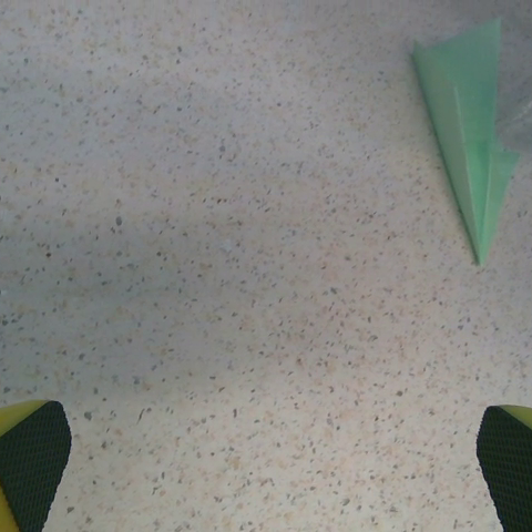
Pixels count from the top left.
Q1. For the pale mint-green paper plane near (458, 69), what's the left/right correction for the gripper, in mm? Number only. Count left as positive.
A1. -151

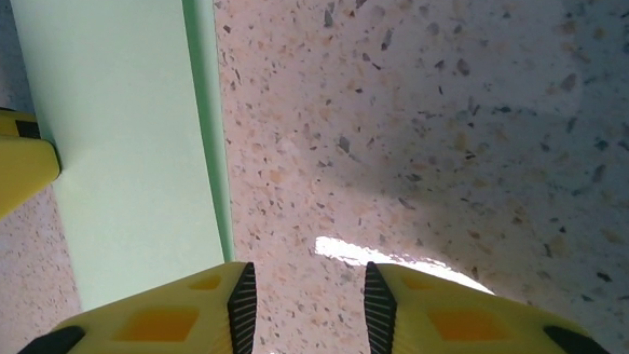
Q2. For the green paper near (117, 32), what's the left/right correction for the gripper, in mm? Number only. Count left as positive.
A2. +65

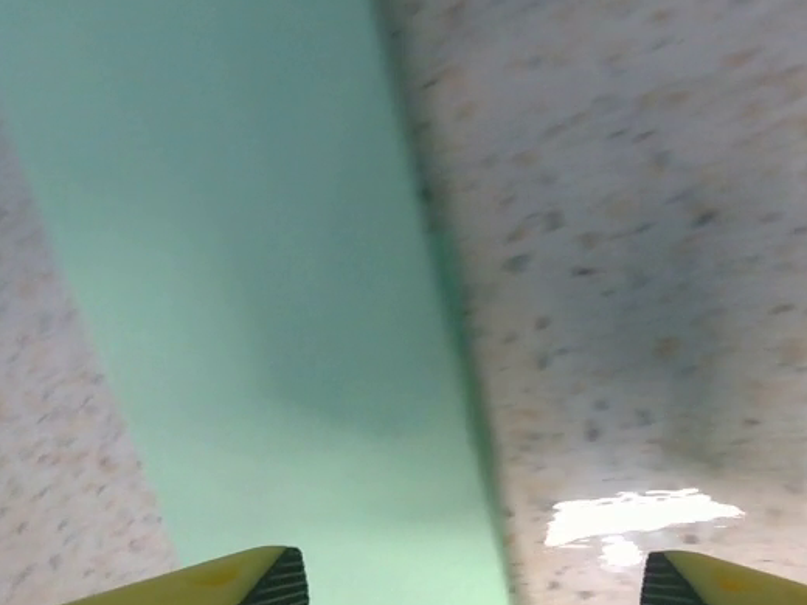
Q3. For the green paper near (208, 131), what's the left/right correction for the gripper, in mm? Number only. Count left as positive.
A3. +54

